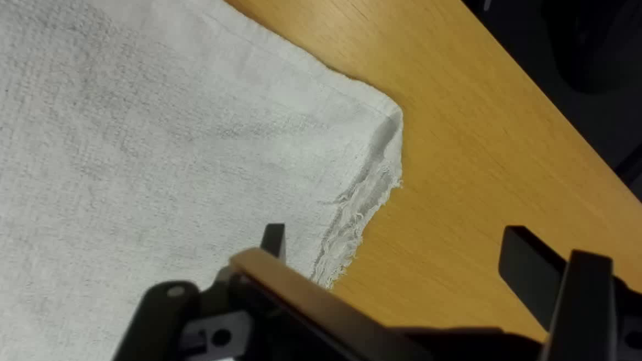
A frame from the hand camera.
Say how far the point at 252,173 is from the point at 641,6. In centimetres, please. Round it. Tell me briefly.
approx 55 centimetres

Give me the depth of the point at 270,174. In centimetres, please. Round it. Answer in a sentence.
That's 31 centimetres.

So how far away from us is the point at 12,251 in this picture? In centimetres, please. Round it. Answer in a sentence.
The depth is 28 centimetres.

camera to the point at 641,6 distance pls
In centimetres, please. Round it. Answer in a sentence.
That's 52 centimetres.

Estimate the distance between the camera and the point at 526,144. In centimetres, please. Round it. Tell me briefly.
Estimated at 39 centimetres.

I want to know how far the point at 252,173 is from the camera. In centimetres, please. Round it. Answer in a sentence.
It's about 31 centimetres away.

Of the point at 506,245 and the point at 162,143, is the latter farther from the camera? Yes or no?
Yes

